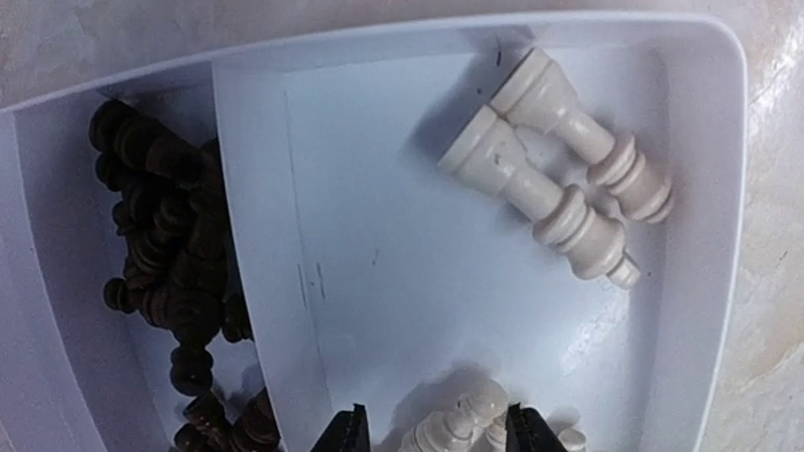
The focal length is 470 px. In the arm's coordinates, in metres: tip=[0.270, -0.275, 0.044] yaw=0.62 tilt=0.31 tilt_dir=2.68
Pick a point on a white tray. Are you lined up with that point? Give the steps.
White tray: pixel (397, 287)
Going straight down, the gripper lands at: (453, 354)
Error right in the picture ≈ -0.015 m
Error up in the picture ≈ 0.020 m
Picture right, in the arm's axes = (cos(yaw), sin(yaw)) = (cos(0.62), sin(0.62)) = (0.814, 0.581)
Picture up, in the arm's axes = (-sin(yaw), cos(yaw)) = (-0.581, 0.814)
Move = error right × picture right + error up × picture up = -0.015 × (0.814, 0.581) + 0.020 × (-0.581, 0.814) = (-0.024, 0.008) m
New position = tip + move = (0.270, -0.275) + (-0.024, 0.008) = (0.246, -0.267) m
Length of the move = √((-0.024)² + 0.008²) = 0.025 m
Lined up (within 0.02 m)? 0.025 ≥ 0.02, so no
